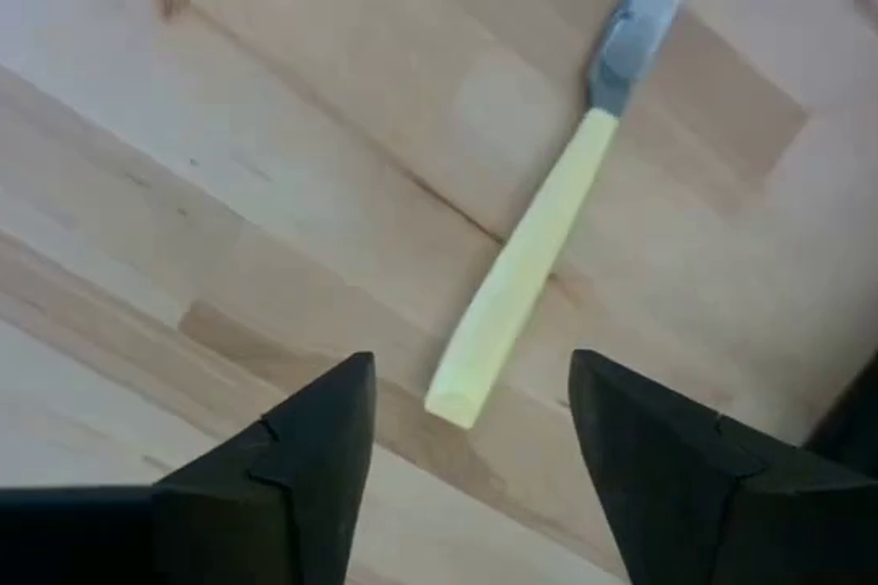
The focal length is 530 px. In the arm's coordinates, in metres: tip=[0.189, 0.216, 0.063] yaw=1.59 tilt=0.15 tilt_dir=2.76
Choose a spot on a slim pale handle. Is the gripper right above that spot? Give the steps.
Slim pale handle: at (496, 316)
Spot straight below the gripper: (455, 297)
Error right in the picture ≈ 0.013 m
Error up in the picture ≈ -0.005 m
Picture right, in the arm's axes = (cos(yaw), sin(yaw)) = (cos(1.59), sin(1.59)) = (-0.019, 1.000)
Picture up, in the arm's axes = (-sin(yaw), cos(yaw)) = (-1.000, -0.019)
Move = error right · picture right + error up · picture up = 0.013 · (-0.019, 1.000) + (-0.005) · (-1.000, -0.019) = (0.005, 0.013) m
Goal = tip + move = (0.189, 0.216) + (0.005, 0.013) = (0.194, 0.229) m
Distance to move = √(0.005² + 0.013²) = 0.014 m
Lined up (within 0.02 m)? 0.014 < 0.02, so yes
